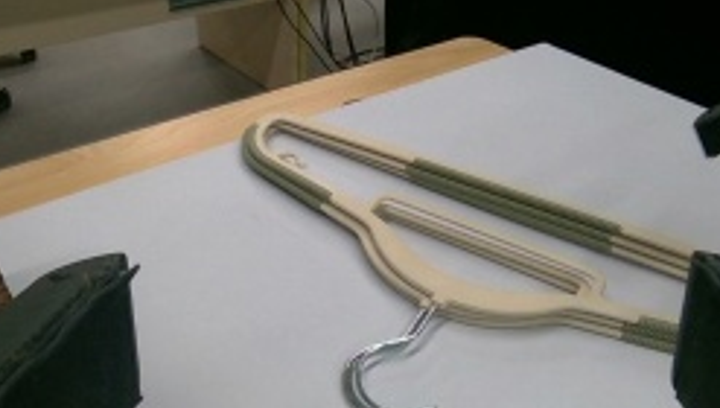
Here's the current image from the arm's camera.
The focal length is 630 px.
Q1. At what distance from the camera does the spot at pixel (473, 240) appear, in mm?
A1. It's 414 millimeters away.

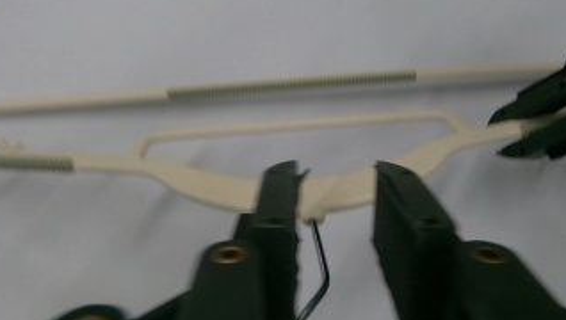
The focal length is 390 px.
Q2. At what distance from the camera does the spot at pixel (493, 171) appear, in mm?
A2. It's 226 millimeters away.

